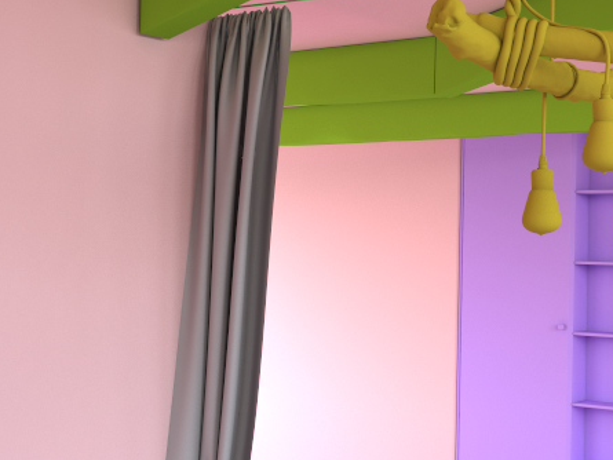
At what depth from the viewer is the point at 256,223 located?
14.2 ft

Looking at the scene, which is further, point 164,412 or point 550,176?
point 164,412

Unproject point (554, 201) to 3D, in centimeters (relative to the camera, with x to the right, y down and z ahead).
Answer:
(65, -7, 335)

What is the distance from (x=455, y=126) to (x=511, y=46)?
16.1ft

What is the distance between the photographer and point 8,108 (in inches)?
144

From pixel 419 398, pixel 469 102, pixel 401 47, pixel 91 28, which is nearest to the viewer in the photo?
pixel 91 28

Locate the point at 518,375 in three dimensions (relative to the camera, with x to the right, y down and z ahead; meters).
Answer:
(1.43, 0.99, 8.56)

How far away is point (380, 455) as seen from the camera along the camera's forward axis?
9177 millimetres

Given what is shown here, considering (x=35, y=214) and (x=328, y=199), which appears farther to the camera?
(x=328, y=199)

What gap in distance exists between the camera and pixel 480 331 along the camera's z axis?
873 cm

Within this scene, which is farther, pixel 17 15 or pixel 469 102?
pixel 469 102

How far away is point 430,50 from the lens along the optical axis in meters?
5.79

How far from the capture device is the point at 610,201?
27.8 ft

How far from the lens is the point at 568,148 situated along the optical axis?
27.5 feet

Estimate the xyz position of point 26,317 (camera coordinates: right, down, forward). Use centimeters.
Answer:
(-87, 27, 372)

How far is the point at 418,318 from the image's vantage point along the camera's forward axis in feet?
29.6

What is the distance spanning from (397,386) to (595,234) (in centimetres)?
179

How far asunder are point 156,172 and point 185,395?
2.59 ft

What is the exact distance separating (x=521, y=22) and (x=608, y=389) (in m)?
5.80

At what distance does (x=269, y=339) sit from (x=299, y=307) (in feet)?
1.28

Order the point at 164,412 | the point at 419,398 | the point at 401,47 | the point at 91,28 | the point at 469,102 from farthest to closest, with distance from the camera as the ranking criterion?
the point at 419,398 → the point at 469,102 → the point at 401,47 → the point at 164,412 → the point at 91,28

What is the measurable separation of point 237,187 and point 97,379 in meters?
0.87

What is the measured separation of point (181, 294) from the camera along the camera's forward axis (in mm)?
4326
